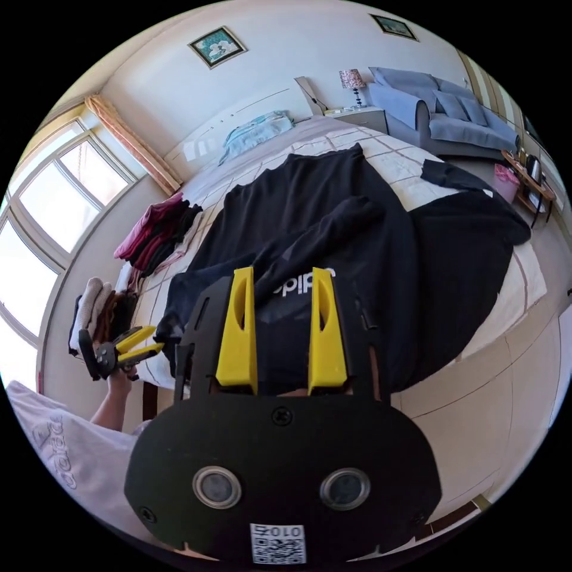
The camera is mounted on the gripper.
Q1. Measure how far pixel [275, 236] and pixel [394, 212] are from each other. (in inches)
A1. 9.4

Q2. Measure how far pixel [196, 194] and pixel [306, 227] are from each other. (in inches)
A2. 46.2

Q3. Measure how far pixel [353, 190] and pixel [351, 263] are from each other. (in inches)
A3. 8.0

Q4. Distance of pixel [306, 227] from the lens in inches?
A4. 12.7

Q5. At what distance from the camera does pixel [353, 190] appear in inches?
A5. 12.4

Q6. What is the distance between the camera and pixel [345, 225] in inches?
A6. 10.1

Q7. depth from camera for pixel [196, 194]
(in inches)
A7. 40.3

